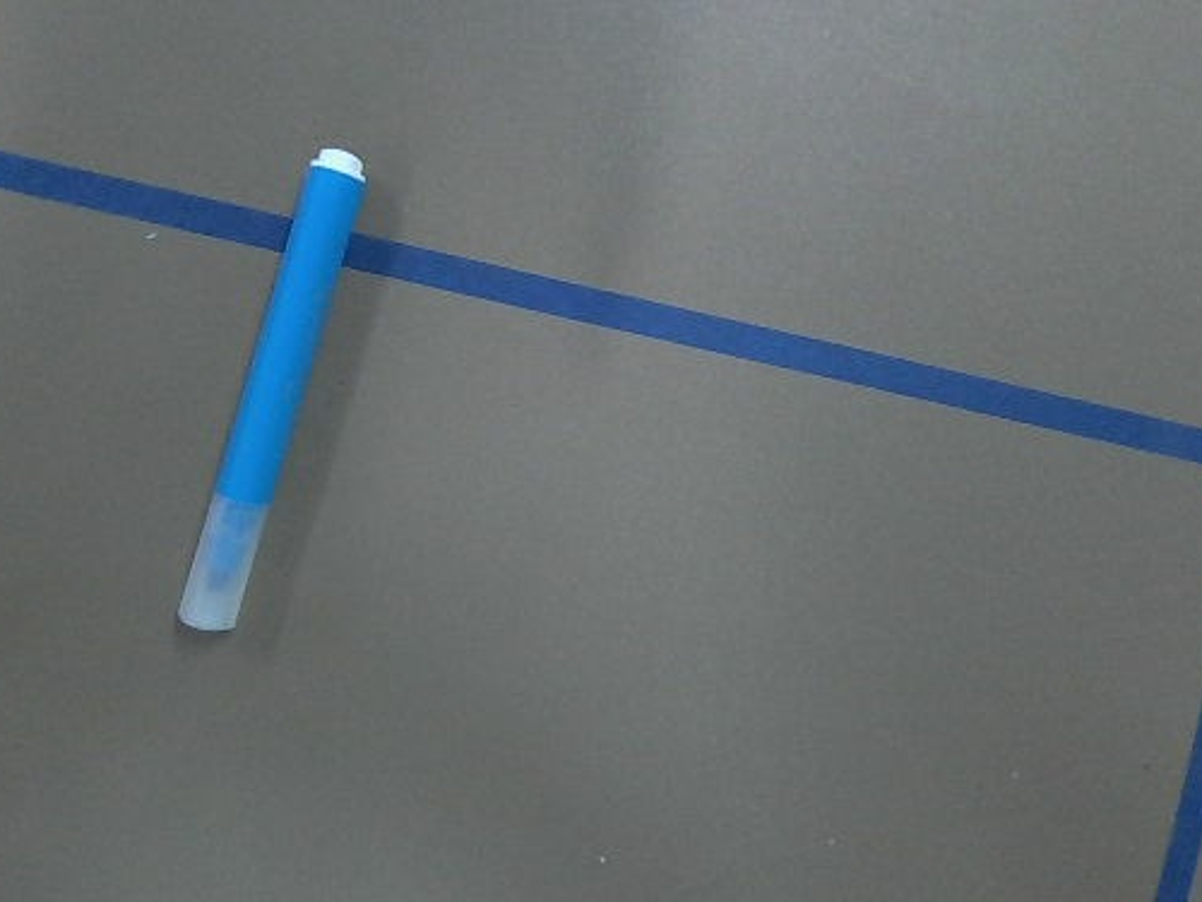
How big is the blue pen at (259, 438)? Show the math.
Actual size ≈ 13.4 cm
Endpoints: (204, 628), (343, 152)
Apparent size = √((343 - 204)² + (628 - 152)²) = 496 px
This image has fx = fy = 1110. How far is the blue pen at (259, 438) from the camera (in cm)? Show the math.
Depth = focal length × actual size / apparent size = 1110 × 13.4 / 496 = 30.0 cm
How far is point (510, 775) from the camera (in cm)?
31.5
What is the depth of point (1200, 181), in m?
0.32
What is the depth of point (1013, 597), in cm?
32.1
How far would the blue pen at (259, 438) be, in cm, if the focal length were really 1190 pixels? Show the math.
Depth = focal length × actual size / apparent size = 1190 × 13.4 / 496 = 32.1 cm
